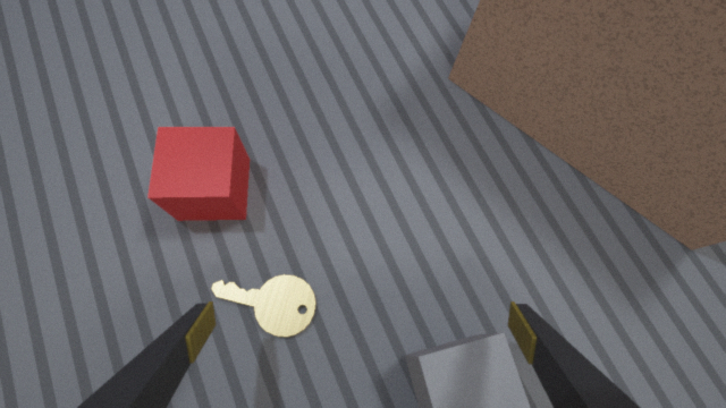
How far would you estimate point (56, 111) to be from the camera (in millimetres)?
193

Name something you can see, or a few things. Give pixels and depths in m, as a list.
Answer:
- box (615, 96): 0.154 m
- block (467, 374): 0.135 m
- key (275, 303): 0.166 m

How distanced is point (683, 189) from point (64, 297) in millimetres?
255

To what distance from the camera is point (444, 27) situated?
0.728ft

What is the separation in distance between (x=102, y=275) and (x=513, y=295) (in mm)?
174

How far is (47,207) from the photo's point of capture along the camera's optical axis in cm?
17.7

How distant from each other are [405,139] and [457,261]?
0.207ft

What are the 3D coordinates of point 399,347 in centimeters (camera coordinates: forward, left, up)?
(16.6, -1.5, -5.9)

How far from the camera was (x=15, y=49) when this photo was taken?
0.203 m

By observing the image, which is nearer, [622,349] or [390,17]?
[622,349]

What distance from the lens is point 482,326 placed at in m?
0.171

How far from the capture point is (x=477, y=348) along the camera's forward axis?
0.138 m

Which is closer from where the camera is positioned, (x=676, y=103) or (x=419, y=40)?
(x=676, y=103)

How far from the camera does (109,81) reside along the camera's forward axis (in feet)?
0.655

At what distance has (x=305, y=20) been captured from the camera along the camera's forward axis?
8.60 inches

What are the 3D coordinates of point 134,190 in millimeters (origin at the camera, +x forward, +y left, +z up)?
(182, 102, 6)

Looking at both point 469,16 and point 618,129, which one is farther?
point 469,16

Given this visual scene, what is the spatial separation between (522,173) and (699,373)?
0.109 m
